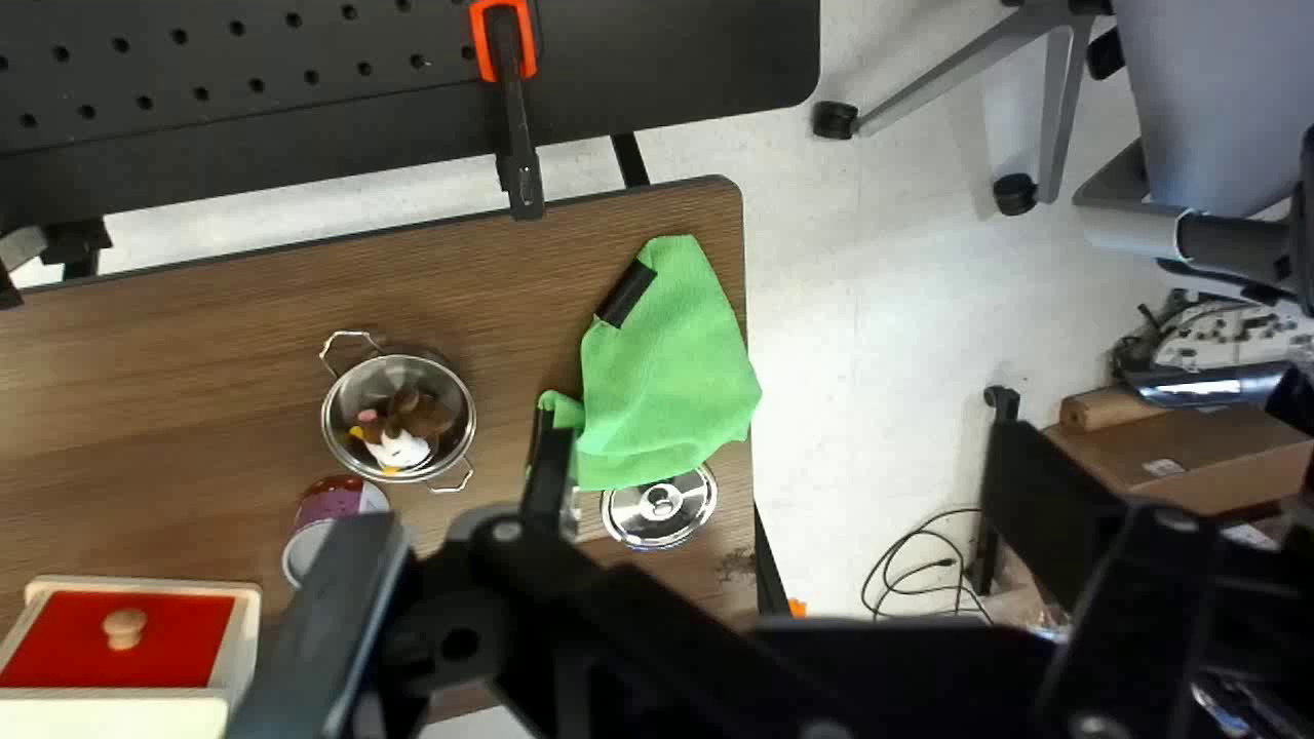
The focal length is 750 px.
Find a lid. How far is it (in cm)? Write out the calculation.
Pixel: (660, 507)
Edges: (604, 529), (718, 499)
Span in pixels = sqrt((718 - 604)^2 + (529 - 499)^2) = 118 px
Physical span: about 9.7 cm
Depth = focal length * physical span / span in pixels = 750 * 9.7 / 118 = 61.7 cm
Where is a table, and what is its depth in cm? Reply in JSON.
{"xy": [154, 411], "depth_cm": 49.5}
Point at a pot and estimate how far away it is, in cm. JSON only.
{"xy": [359, 389], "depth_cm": 50.6}
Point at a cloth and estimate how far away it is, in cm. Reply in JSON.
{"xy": [672, 374], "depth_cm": 53.1}
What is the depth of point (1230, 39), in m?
0.66
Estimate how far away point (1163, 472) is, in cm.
153.0
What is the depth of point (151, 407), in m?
0.49
